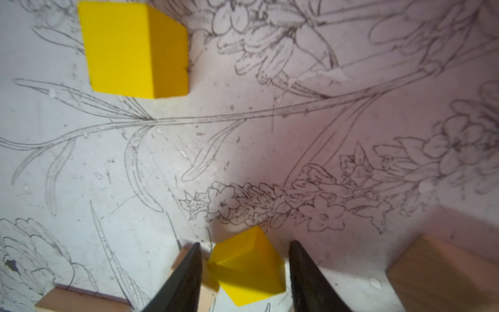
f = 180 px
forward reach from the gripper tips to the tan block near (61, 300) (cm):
1.4
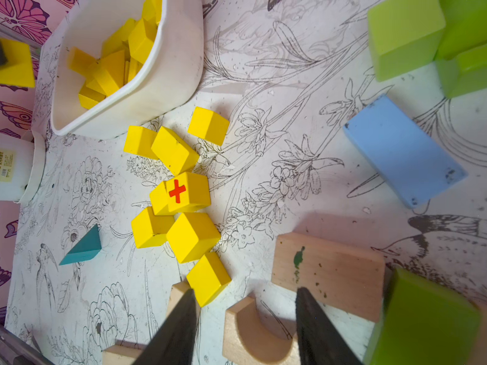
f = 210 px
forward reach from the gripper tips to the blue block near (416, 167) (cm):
4.4
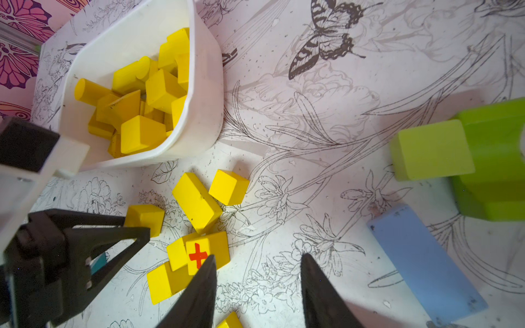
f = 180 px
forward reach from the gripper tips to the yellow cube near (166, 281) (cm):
5.0
